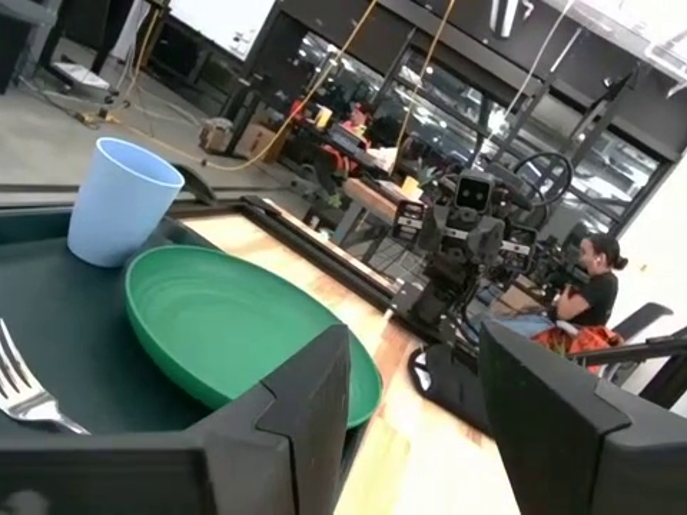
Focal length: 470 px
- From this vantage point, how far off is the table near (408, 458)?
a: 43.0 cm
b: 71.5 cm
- a: 43.0 cm
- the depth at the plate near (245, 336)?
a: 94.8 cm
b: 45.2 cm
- b: 45.2 cm
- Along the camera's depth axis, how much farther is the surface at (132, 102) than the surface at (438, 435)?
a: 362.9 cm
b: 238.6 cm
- a: 362.9 cm
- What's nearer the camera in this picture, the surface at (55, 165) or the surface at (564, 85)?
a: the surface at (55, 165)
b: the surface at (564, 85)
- a: the surface at (55, 165)
